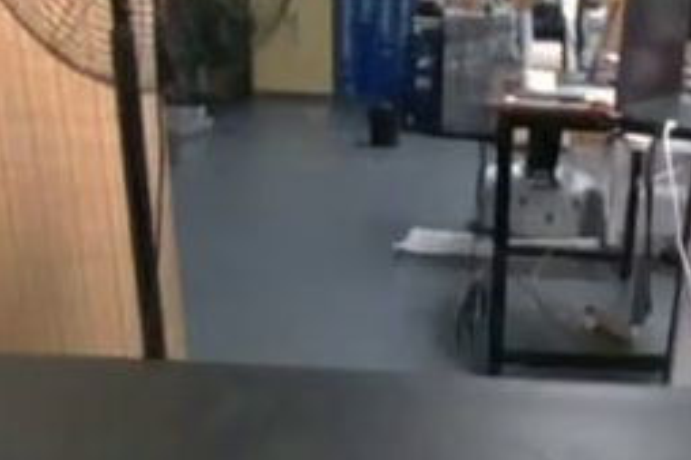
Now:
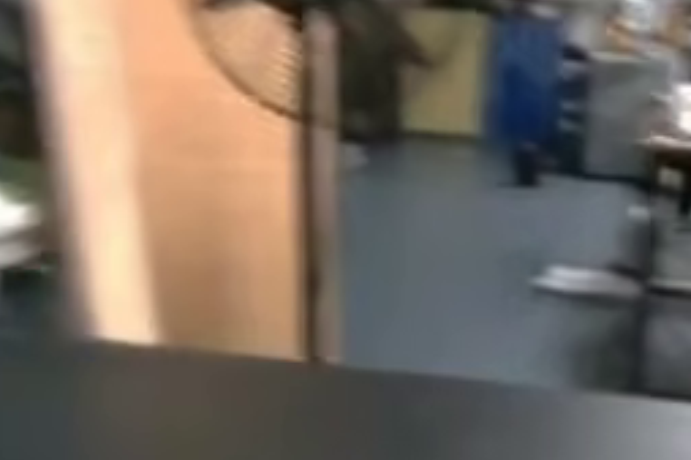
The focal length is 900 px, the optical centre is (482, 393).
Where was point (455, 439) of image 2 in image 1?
[264, 432]
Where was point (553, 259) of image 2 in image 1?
[412, 222]
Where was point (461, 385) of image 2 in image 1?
[275, 372]
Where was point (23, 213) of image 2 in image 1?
out of view
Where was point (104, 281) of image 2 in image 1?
out of view
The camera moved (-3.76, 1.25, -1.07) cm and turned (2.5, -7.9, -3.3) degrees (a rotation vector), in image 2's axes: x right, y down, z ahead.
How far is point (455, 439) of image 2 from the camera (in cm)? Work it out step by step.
Same point in image 1: (264, 432)
Lens distortion: small
With the camera's turn undone = (264, 432) rotated by (-2.5, 7.9, 3.3) degrees = (389, 461)
Shift in x = 389 − 455 = -66 px
Pixels from centre = 389 − 482 = -93 px
Depth = (focal length × move right − pixels from centre × move ahead) ÷ shift = (900 × (-3.76) − (-93) × (-1.07)) ÷ (-66) = (-3384 − 99.51) ÷ (-66) = -3483.51 ÷ (-66) = 52.8 cm
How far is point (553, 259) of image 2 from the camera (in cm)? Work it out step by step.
Same point in image 1: (412, 222)
Lens distortion: small
With the camera's turn undone = (412, 222) rotated by (-2.5, 7.9, 3.3) degrees = (545, 262)
Shift in x = 545 − 553 = -8 px, too small to triangulate
Estimated depth ≈ 406.5 cm
